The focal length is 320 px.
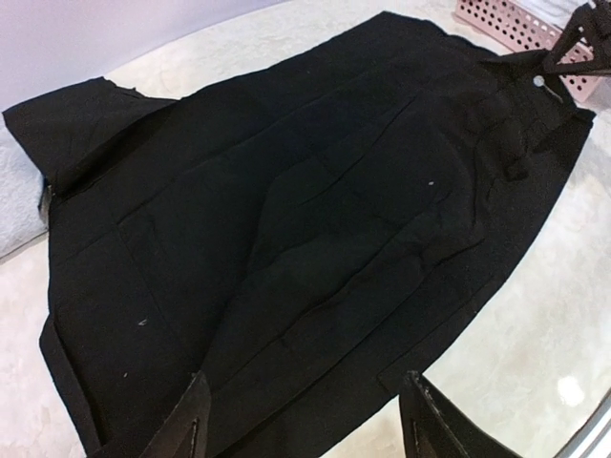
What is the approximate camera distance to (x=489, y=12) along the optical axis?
385 mm

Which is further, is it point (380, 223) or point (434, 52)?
point (434, 52)

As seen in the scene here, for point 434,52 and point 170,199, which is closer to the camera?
point 170,199

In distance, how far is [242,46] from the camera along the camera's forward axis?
0.417 m

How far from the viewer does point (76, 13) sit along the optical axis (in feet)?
1.111

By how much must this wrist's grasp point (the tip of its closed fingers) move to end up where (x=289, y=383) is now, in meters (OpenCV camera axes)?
(-0.010, 0.059, 0.117)

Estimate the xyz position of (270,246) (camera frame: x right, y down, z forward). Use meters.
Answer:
(-0.026, 0.018, 0.261)

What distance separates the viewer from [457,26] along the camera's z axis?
0.430 meters

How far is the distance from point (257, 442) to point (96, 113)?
0.381m

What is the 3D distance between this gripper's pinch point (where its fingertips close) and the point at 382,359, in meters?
0.140

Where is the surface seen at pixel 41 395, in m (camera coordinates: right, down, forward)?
(-0.248, 0.162, 0.208)

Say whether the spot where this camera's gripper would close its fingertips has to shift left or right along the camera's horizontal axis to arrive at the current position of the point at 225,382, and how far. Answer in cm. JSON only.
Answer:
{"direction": "left", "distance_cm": 5.6}

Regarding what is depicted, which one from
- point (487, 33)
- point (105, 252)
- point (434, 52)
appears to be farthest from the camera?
point (487, 33)

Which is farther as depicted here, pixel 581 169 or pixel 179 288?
pixel 581 169

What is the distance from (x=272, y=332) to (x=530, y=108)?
382mm

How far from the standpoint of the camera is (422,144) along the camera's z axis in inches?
11.91

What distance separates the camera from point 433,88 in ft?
1.129

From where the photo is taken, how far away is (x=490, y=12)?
38.4cm

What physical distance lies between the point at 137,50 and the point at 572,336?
0.689 m

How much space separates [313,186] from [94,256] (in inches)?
8.58

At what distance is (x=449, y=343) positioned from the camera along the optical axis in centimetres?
21.6

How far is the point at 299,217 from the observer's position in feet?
0.895

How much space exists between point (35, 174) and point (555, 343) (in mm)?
576

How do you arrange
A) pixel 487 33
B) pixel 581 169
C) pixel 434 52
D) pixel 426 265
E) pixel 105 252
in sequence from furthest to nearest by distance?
pixel 487 33 > pixel 434 52 > pixel 581 169 > pixel 105 252 > pixel 426 265

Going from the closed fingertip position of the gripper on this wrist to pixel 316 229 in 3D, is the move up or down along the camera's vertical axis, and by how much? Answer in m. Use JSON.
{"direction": "up", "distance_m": 0.048}

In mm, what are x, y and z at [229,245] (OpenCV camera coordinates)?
(-61, 18, 264)

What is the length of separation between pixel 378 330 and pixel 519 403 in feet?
0.446
